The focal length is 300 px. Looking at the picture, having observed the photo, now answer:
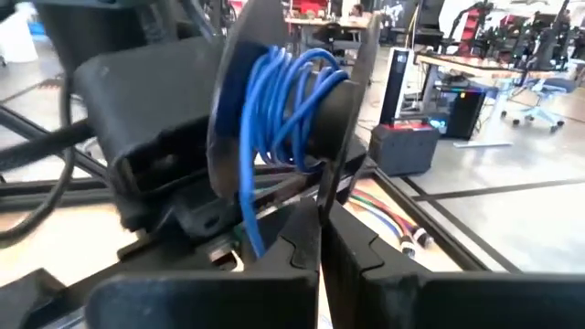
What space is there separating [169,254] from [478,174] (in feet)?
9.484

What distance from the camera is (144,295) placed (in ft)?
0.108

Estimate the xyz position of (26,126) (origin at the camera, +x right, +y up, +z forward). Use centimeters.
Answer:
(-41.6, 5.5, 45.7)

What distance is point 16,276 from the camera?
38.9 cm

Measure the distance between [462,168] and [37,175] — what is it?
2.840 metres

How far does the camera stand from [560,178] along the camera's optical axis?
2505 millimetres

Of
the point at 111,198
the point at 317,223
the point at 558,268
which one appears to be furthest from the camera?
the point at 558,268

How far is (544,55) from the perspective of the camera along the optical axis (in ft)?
9.205

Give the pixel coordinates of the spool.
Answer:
(292, 101)

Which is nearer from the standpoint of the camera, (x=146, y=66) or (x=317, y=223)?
(x=317, y=223)

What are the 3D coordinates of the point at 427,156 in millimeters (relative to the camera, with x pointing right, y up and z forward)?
(1102, 40, 2392)

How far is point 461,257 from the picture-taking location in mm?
453

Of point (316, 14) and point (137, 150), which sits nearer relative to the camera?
point (137, 150)

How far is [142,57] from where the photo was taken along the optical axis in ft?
0.376

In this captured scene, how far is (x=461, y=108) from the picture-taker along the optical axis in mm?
3051

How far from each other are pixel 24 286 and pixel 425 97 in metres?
3.639

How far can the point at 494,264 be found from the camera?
1.575 m

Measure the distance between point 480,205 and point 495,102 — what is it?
55.08 inches
